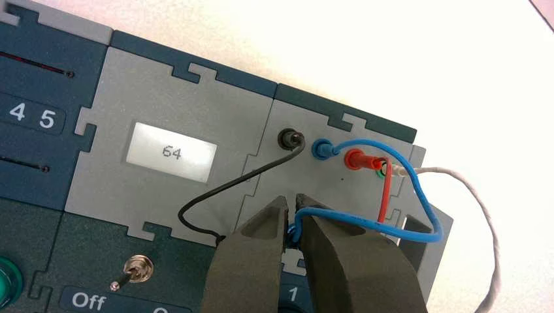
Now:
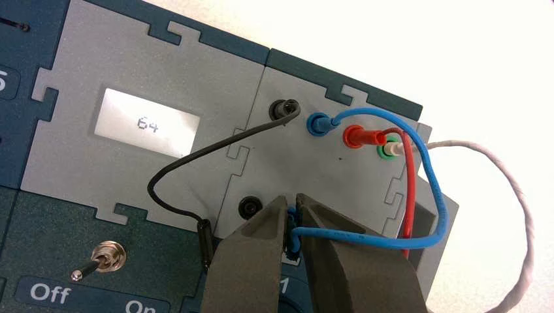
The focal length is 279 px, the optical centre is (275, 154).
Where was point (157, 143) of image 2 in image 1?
[180, 169]
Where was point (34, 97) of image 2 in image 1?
[76, 132]
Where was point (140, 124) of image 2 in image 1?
[165, 152]
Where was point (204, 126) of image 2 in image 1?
[221, 153]
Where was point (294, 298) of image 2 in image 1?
[302, 306]
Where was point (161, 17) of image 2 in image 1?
[182, 60]
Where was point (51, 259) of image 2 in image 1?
[89, 271]
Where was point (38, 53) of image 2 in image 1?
[81, 94]
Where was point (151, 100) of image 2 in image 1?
[174, 131]
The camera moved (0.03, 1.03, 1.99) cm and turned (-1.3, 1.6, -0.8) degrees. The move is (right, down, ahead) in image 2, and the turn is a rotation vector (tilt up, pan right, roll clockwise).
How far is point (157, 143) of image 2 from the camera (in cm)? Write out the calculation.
Same point in image 1: (180, 169)
Lens distortion: small
Corrected for the turn = (180, 169) rotated by (1.3, -1.6, 0.8) degrees = (171, 161)
Parallax in y = 161 - 143 = 18 px
Pixels from centre = 161 - 154 = 7 px
Depth = (focal length × move down - pixels from centre × move ahead) / parallax = (279 × 1.03 - 7 × 1.99) / 18 = (287.37 - 13.93) / 18 = 273.44 / 18 = 15.2 cm
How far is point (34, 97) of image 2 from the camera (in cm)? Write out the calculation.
Same point in image 1: (76, 132)
Lens distortion: small
Corrected for the turn = (76, 132) rotated by (1.3, -1.6, 0.8) degrees = (64, 122)
Parallax in x = 64 - 34 = 30 px
Pixels from centre = 64 - 275 = -211 px
Depth = (focal length × move right - pixels from centre × move ahead) / parallax = (279 × 0.03 - (-211) × 1.99) / 30 = (8.37 - (-419.89)) / 30 = 428.26 / 30 = 14.3 cm
